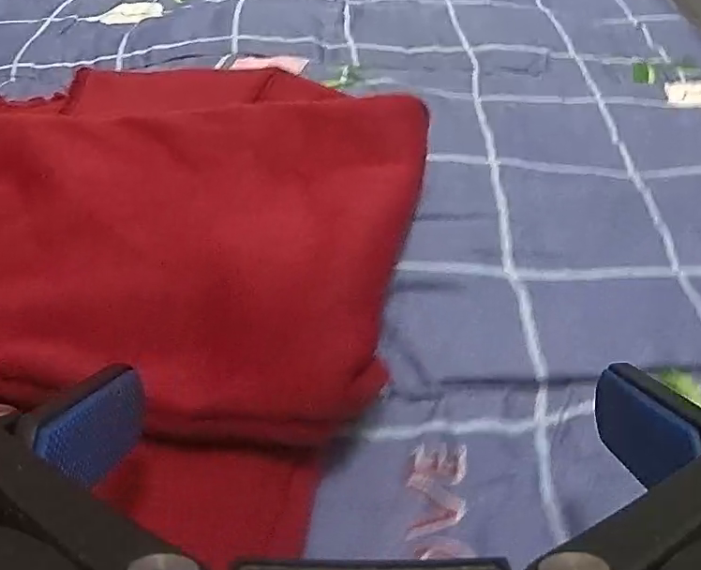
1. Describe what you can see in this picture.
A folded red cloth item lies on blue-grey fabric with a white grid pattern, with the two blue-padded fingers of my gripper at the lower edges.
2. How far back is the spot at pixel (536, 288) relative to the spot at pixel (98, 323), as seen by the camera? Roughly is fine.
approximately 45mm
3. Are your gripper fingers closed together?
No, they are apart.
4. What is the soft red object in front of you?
It is a folded piece of red fabric, probably a garment.
5. please estimate depth for the spot at pixel (4, 358)
Roughly is fine.
approximately 177mm
6. How far is the spot at pixel (186, 131) to the spot at pixel (536, 288)? Roughly is fine.
approximately 141mm
